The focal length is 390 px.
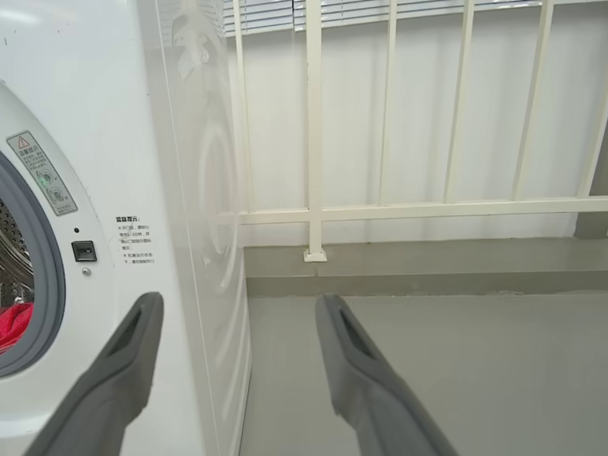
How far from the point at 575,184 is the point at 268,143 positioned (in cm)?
89.1

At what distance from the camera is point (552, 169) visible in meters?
1.24

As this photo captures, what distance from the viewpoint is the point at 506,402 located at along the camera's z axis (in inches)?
29.82

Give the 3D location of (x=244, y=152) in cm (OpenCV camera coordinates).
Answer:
(-16.7, -21.2, 107.1)

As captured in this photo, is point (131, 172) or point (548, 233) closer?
point (131, 172)

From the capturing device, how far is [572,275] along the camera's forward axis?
1.13 meters

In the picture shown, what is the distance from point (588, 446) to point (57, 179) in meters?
0.84

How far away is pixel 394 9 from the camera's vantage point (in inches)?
40.24

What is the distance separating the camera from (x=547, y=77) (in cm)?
115.4

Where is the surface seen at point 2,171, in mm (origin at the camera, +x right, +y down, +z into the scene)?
(-269, -52, 301)

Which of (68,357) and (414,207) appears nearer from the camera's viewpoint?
(68,357)

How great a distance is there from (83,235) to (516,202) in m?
1.18

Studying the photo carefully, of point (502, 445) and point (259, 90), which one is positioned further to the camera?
point (259, 90)

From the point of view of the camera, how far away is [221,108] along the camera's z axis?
21.07 inches

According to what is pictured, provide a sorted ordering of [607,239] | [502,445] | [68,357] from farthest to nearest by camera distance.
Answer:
1. [607,239]
2. [502,445]
3. [68,357]

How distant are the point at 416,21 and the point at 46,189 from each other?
40.91 inches

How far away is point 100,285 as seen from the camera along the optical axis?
0.34m

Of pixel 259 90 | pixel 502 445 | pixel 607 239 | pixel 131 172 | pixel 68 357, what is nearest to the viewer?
pixel 131 172

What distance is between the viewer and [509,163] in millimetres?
1220

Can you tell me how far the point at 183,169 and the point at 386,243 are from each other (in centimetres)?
100.8

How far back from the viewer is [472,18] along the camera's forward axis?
1.07 m

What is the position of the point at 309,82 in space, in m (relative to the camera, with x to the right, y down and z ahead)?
(0.009, -0.368, 1.002)

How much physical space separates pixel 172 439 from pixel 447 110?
1075 millimetres
